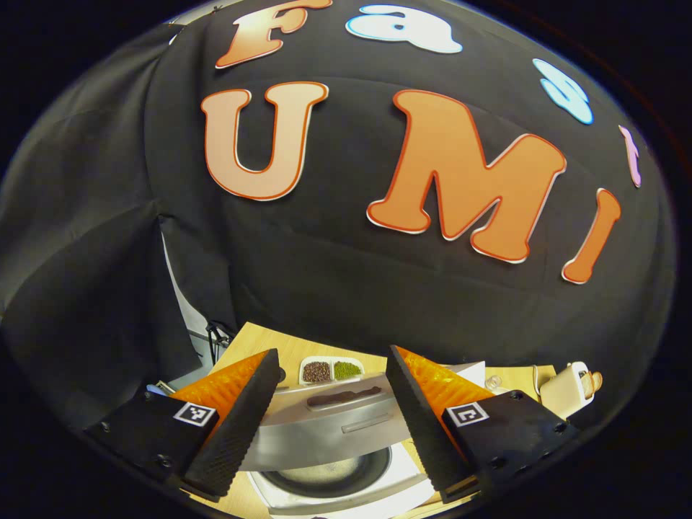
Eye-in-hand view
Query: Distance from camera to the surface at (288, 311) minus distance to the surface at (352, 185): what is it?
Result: 24.3 cm.
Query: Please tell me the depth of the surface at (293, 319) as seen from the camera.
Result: 64.8 cm.
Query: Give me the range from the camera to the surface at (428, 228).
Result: 39.7 cm.
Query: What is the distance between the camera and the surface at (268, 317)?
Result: 70.7 cm.
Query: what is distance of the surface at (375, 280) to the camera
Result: 49.2 cm.
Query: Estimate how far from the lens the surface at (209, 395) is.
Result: 7.6 cm.
